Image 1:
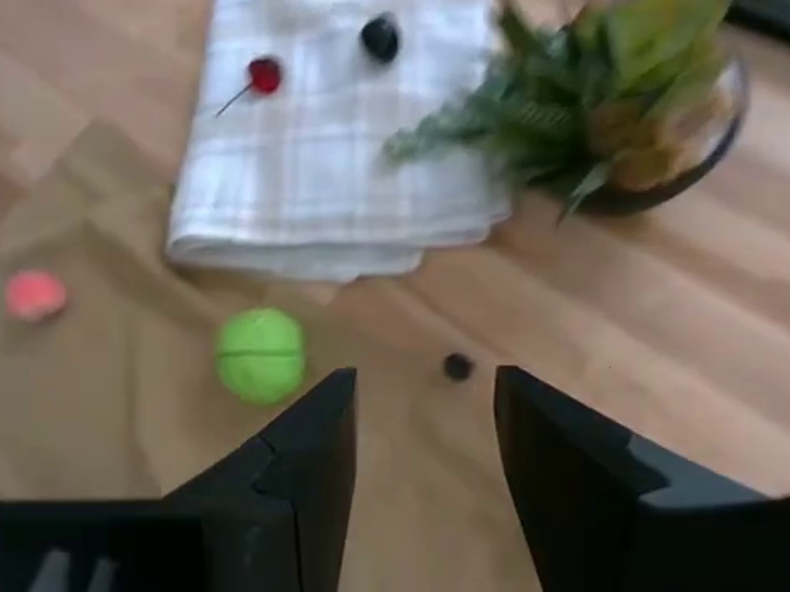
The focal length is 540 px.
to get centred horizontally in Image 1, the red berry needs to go right.
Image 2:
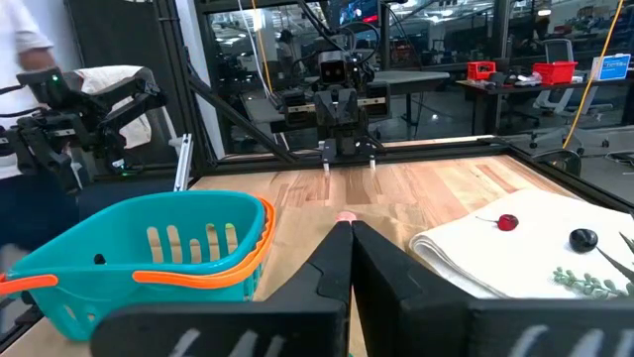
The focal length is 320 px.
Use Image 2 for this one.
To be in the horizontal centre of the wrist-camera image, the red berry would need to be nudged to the left.
